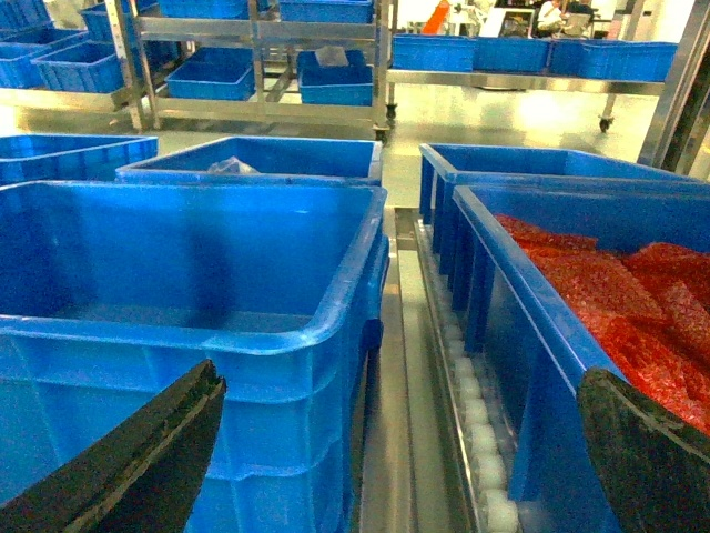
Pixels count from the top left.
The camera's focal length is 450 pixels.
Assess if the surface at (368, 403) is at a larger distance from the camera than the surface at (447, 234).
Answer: No.
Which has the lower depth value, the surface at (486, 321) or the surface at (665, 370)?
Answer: surface at (665, 370)
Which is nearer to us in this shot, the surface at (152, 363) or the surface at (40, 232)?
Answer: surface at (152, 363)
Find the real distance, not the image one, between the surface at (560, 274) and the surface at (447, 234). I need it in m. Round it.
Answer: 0.18
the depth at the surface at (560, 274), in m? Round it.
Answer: 0.46
